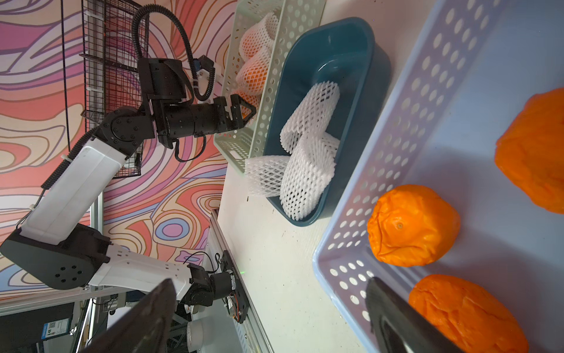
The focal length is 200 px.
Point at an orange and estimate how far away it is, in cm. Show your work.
Position in the image: (414, 223)
Edge pixels: (396, 265), (430, 188)
Size in the image = sqrt((430 - 396)^2 + (265 - 188)^2) = 84 px
Real size: about 7.0 cm
Distance = focal length * real size / size in the image = 200 * 7.0 / 84 = 16.7 cm
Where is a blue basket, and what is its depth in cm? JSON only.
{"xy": [335, 53], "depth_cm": 30.0}
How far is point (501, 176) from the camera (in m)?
0.161
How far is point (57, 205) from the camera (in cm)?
32.1
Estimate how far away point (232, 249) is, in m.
0.628
